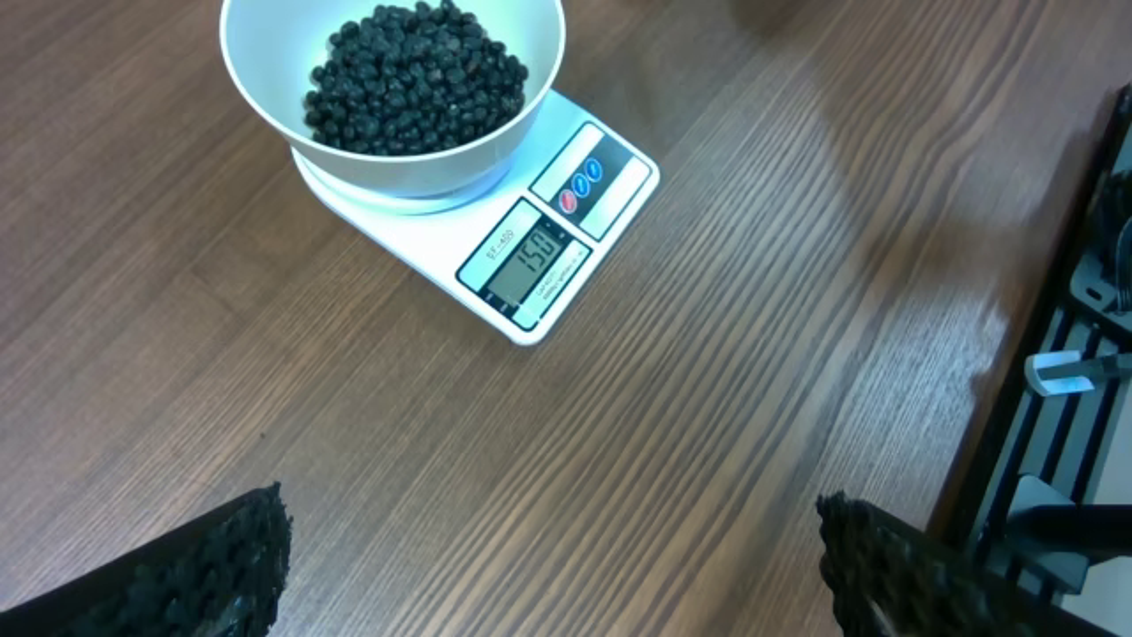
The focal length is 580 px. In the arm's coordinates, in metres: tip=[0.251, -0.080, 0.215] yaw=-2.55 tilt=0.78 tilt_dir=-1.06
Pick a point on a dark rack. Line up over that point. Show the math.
Dark rack: at (1062, 337)
Where the gripper would land: (532, 515)
Gap right in the image ≈ 0.343 m
Gap up in the image ≈ 0.113 m
Image right, in the arm's axes = (cos(yaw), sin(yaw)) = (cos(-2.55), sin(-2.55)) = (-0.830, -0.558)
Image up, in the arm's axes = (-sin(yaw), cos(yaw)) = (0.558, -0.830)
Move = gap right * image right + gap up * image up = 0.343 * (-0.830, -0.558) + 0.113 * (0.558, -0.830) = (-0.222, -0.285) m
Goal = tip + move = (0.251, -0.080) + (-0.222, -0.285) = (0.029, -0.365) m
Length of the move = sqrt((-0.222)^2 + (-0.285)^2) = 0.361 m
Already lined up (within 0.02 m)? 0.361 >= 0.02, so no
